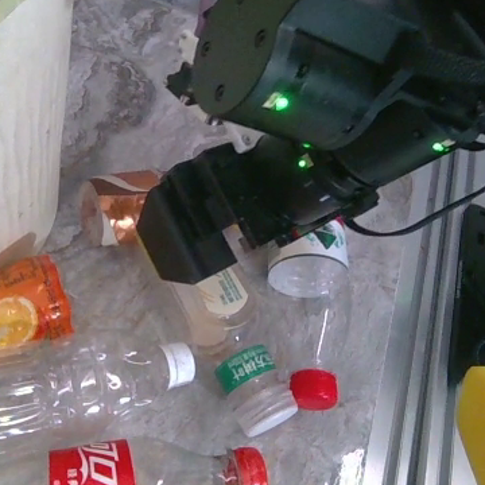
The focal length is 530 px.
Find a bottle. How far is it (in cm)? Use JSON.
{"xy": [139, 480], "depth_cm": 28.7}
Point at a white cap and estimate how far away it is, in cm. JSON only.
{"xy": [181, 359], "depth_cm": 35.9}
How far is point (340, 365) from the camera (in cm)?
41.2
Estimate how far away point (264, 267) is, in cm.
45.6
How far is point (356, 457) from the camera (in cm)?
37.1
